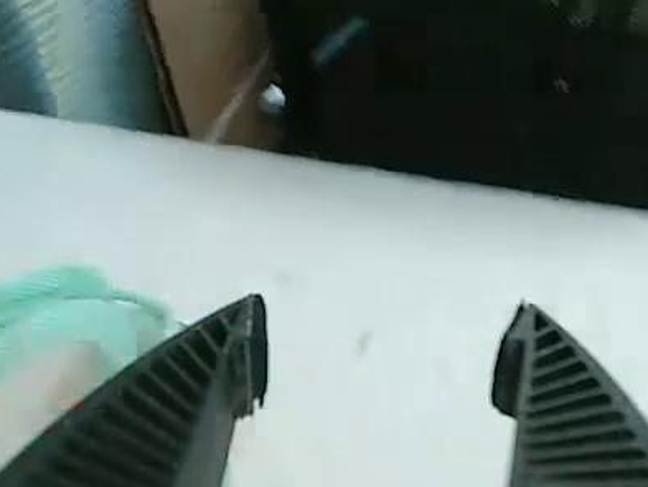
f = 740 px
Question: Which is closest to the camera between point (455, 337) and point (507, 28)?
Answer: point (455, 337)

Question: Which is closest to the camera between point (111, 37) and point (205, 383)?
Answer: point (205, 383)

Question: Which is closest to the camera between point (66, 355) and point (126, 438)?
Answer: point (126, 438)

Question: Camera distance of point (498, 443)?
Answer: about 36.0 cm

